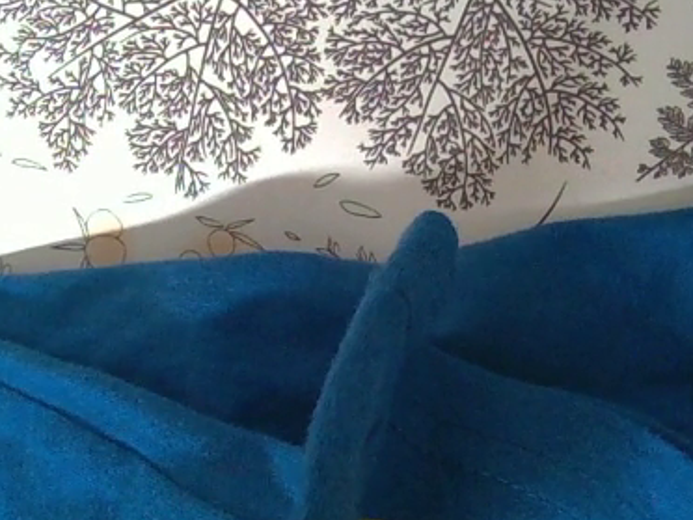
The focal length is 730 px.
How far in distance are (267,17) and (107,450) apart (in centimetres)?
10.0

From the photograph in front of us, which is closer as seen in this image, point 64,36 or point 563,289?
point 563,289

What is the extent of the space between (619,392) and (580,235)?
0.031 meters

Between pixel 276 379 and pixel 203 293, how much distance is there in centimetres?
2.5

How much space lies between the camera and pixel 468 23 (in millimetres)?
144

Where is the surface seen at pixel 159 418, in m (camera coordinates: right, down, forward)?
(-0.040, 0.034, 0.154)

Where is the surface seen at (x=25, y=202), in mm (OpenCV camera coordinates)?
(-79, -14, 176)

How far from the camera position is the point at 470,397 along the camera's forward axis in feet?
0.451

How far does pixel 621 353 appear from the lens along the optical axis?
5.44 inches

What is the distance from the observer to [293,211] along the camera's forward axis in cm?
15.9

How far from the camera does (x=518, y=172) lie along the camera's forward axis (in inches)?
5.72

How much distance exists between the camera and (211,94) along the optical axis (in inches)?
6.30

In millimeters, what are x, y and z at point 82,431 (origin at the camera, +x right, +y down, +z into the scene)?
(-59, 38, 160)

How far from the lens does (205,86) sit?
160 millimetres

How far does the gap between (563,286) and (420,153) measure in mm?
39

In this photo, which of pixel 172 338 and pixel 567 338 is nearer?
pixel 567 338

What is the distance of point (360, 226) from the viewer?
0.508ft

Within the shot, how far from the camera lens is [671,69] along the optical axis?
13.6cm

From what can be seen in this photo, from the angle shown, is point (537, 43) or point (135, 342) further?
point (135, 342)

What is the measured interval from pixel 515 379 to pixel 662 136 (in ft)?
0.174
